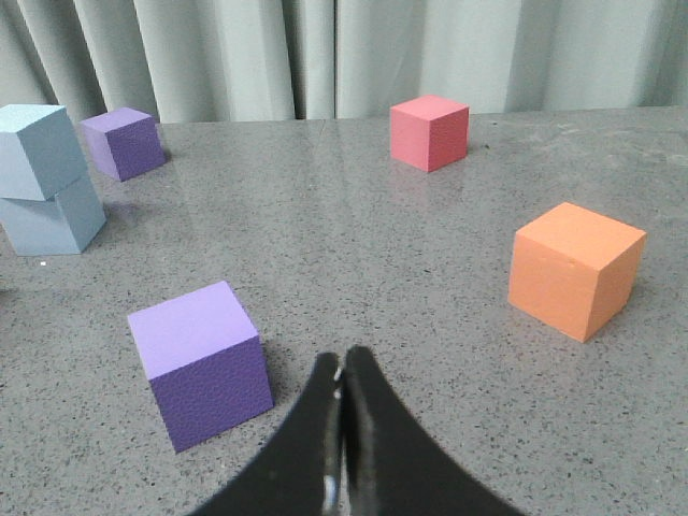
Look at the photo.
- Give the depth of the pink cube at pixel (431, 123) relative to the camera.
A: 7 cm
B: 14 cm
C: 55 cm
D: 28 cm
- C: 55 cm
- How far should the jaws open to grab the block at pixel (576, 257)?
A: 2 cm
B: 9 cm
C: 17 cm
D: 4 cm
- B: 9 cm
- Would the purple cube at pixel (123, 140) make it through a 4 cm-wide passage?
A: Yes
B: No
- B: No
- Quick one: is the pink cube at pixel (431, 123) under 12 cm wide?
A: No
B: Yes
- B: Yes
